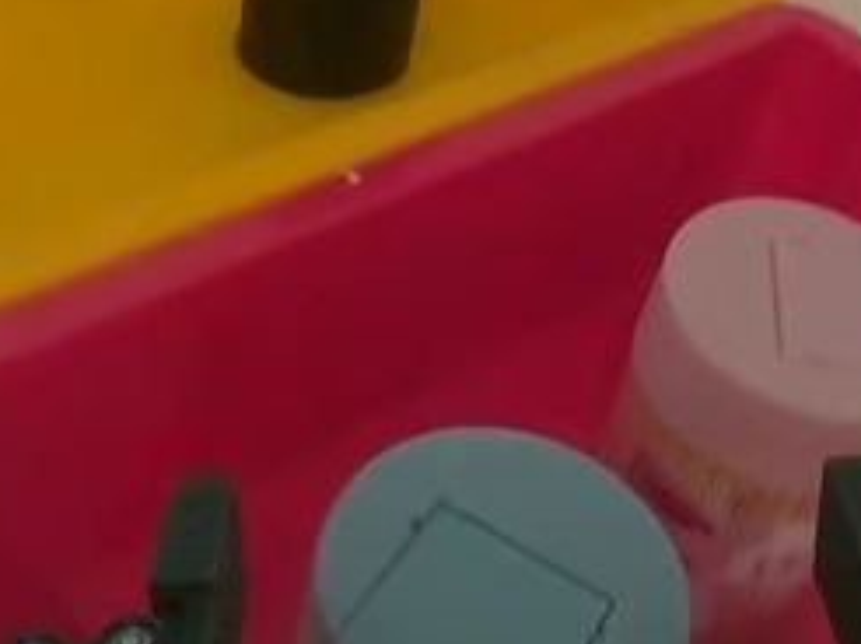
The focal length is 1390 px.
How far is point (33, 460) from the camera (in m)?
0.228
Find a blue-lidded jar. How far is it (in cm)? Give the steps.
Pixel: (495, 638)
Endpoints: (313, 616), (691, 616)
Apparent size = 691 - 313 = 378 px
True size ≈ 4.9 cm
Depth = focal length × true size / apparent size = 1390 × 4.9 / 378 = 18.0 cm
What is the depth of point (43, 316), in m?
0.217
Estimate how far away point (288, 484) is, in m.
0.281
